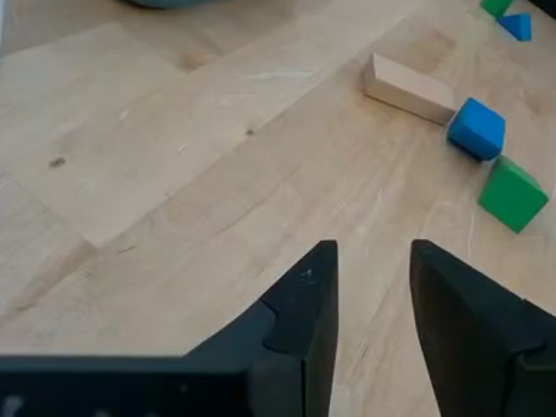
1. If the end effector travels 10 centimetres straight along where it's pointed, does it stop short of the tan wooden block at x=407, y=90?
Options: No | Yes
Yes
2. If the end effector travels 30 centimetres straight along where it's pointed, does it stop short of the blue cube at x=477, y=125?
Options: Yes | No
No
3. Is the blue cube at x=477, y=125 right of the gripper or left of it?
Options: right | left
right
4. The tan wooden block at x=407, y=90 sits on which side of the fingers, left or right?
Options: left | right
right
